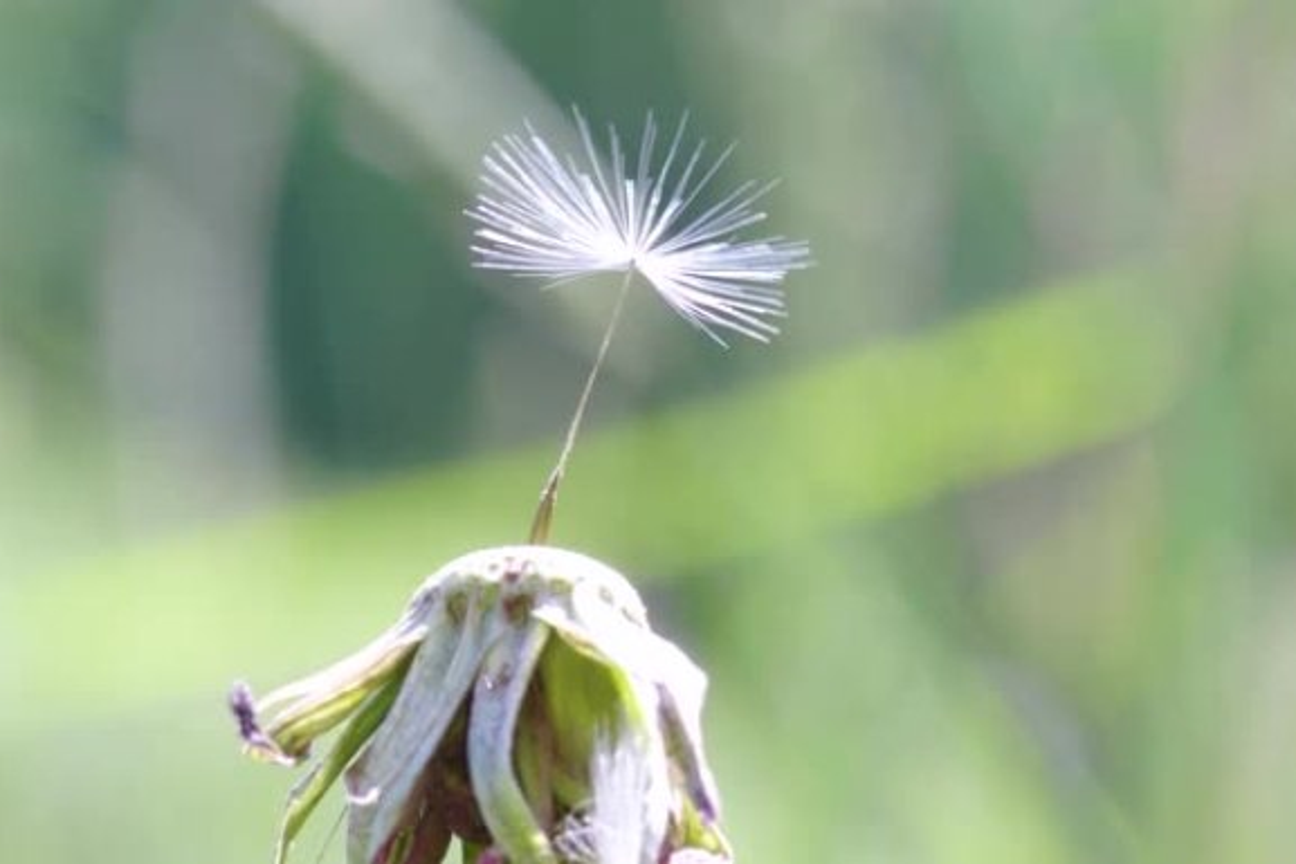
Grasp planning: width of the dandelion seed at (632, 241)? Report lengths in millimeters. 12 mm.
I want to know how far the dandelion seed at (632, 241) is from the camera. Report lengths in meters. 0.159 m.
